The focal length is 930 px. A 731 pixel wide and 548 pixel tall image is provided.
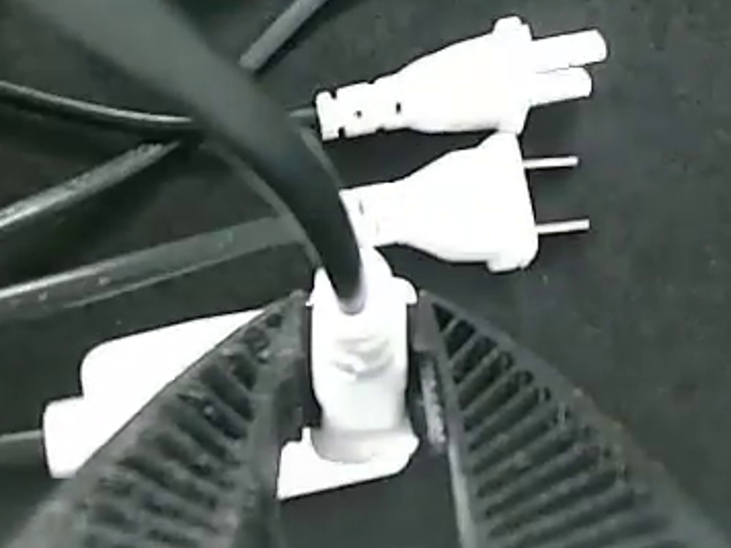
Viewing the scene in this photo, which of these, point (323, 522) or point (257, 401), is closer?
point (257, 401)

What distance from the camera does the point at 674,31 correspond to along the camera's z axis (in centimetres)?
18.3

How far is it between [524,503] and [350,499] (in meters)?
0.08

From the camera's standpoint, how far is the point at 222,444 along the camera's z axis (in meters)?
0.10

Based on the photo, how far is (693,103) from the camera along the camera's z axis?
0.599 feet

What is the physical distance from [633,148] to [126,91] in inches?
3.80

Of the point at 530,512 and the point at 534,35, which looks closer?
the point at 530,512

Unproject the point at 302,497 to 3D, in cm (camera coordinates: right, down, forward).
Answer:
(-1.1, 3.8, 16.6)

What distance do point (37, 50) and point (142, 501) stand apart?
0.334 feet

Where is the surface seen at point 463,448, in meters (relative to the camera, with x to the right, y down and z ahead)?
(0.011, 0.019, 0.102)

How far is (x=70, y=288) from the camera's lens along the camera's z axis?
5.64 inches

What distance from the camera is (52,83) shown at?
0.17 meters

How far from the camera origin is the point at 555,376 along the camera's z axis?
0.359 feet

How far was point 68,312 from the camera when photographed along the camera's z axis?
0.16 metres

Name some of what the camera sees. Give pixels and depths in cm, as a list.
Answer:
- outlet block (126,382): 14.9 cm
- white plug (360,390): 12.5 cm
- loose plug (469,79): 16.2 cm

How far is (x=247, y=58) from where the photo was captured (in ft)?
0.56

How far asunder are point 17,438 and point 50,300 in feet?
0.10

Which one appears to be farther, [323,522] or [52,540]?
[323,522]
